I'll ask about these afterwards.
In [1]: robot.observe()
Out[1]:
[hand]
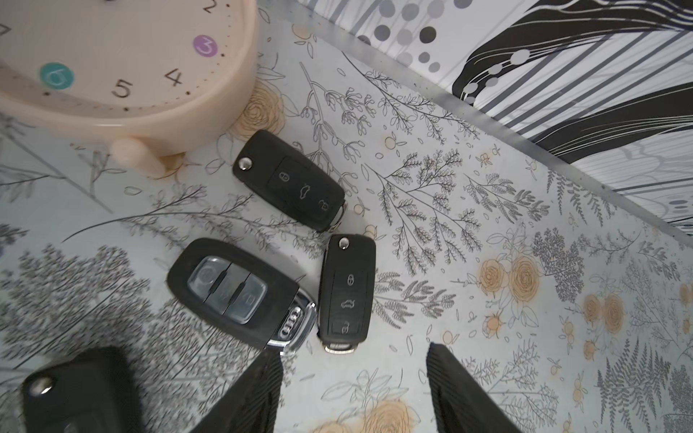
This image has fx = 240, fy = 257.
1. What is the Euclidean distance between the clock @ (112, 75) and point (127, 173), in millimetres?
46 millimeters
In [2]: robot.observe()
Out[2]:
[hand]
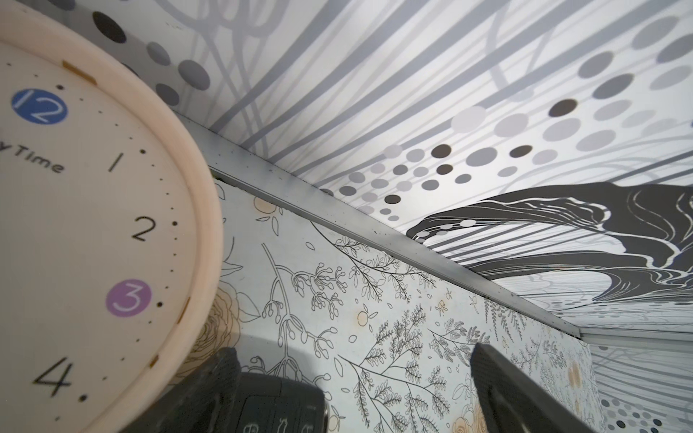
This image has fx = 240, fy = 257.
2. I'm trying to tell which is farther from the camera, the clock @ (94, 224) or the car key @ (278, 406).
the car key
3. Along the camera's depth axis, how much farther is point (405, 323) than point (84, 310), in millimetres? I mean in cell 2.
128 millimeters
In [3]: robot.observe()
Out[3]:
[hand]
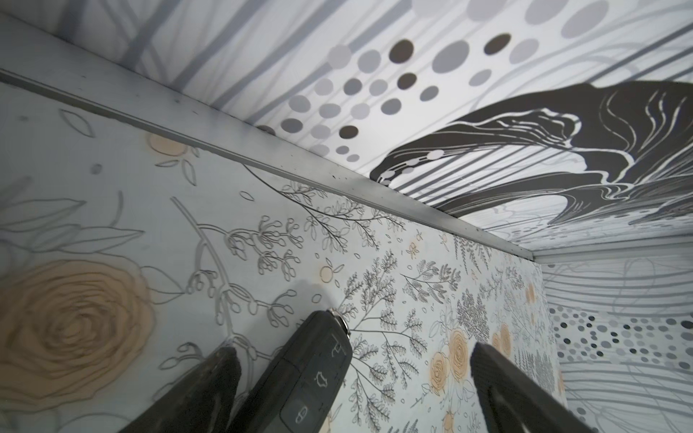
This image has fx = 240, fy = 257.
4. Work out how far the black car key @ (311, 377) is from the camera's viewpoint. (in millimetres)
107 millimeters
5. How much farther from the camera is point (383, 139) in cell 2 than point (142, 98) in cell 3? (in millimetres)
45 millimeters
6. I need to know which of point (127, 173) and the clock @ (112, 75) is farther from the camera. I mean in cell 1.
point (127, 173)
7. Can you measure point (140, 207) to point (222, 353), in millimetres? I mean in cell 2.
57 millimeters
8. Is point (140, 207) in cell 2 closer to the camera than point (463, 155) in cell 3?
yep
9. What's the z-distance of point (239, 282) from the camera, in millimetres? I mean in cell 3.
110 millimeters
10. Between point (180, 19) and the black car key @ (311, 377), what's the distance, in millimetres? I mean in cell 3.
149 millimeters
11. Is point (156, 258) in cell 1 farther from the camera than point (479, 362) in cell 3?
yep
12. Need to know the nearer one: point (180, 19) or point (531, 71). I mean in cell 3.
point (180, 19)
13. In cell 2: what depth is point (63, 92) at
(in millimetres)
78 millimeters
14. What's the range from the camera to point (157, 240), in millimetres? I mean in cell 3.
92 millimeters
